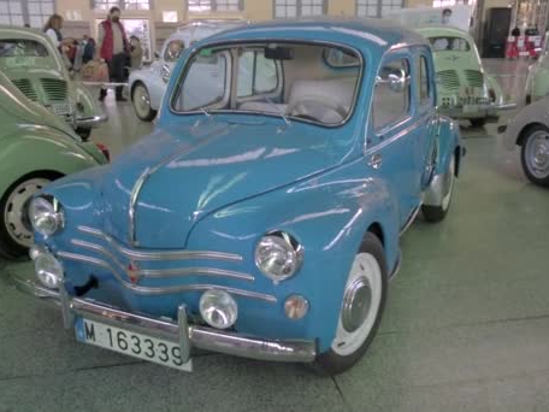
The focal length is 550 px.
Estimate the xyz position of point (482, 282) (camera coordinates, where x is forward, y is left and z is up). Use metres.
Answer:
(3.56, -1.36, -0.50)

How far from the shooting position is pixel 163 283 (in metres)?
2.29

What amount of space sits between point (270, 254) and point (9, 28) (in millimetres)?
6714

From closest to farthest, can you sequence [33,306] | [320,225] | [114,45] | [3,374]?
[320,225] → [3,374] → [33,306] → [114,45]

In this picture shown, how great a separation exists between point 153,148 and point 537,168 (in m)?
4.44

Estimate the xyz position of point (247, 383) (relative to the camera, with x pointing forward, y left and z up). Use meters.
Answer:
(2.56, 0.13, -0.83)

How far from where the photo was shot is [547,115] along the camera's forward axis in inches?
210

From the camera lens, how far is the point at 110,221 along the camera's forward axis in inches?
95.4

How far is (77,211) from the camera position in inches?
99.7

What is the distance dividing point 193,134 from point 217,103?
1.46 feet

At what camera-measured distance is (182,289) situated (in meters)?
2.26

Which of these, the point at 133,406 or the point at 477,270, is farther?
the point at 477,270

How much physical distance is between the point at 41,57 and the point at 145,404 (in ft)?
20.6

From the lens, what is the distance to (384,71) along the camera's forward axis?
3.03 metres

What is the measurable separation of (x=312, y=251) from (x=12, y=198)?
98.8 inches

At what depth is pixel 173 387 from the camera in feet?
8.36

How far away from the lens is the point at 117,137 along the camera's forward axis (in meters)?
8.29

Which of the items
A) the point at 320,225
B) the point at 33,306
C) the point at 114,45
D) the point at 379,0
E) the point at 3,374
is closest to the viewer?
the point at 320,225

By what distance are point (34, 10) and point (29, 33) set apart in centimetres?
1452

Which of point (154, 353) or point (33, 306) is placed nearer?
point (154, 353)

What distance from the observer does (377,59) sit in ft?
9.67

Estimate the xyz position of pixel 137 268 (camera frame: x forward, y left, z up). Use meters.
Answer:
(2.31, 0.57, -0.26)
